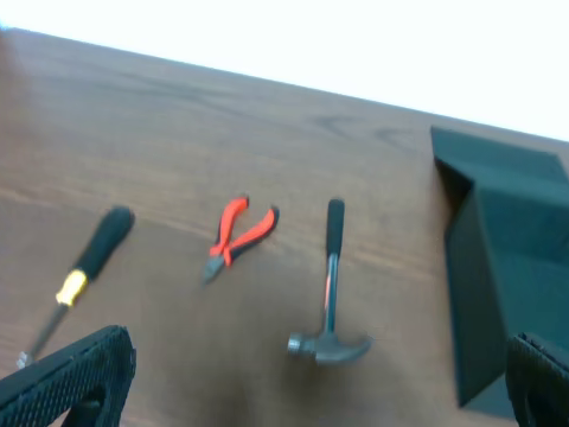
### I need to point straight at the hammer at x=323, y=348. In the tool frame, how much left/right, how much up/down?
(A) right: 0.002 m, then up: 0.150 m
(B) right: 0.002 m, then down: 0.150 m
B

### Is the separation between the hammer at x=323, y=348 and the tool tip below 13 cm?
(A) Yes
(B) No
B

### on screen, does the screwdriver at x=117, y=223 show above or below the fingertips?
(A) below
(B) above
B

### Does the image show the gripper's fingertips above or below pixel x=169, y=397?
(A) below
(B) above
B

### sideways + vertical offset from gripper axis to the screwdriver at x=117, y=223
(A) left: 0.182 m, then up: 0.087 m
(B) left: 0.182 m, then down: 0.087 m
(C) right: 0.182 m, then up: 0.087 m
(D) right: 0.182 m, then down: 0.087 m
B

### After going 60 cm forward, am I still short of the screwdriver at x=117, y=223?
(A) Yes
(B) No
B

